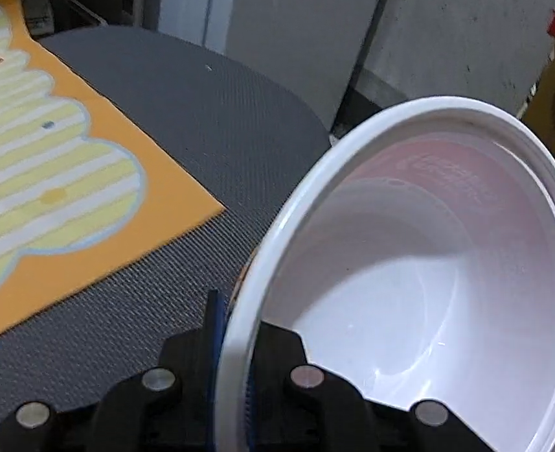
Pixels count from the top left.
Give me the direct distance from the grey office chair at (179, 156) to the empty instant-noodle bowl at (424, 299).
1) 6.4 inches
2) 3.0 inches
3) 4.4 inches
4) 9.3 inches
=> 1
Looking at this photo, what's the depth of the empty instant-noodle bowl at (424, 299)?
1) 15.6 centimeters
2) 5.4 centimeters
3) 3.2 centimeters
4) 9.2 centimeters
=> 1
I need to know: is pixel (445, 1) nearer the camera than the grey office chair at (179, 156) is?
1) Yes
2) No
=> 2
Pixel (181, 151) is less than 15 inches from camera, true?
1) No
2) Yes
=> 2
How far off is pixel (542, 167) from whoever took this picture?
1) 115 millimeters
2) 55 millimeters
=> 1
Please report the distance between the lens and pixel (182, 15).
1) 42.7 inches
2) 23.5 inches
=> 2
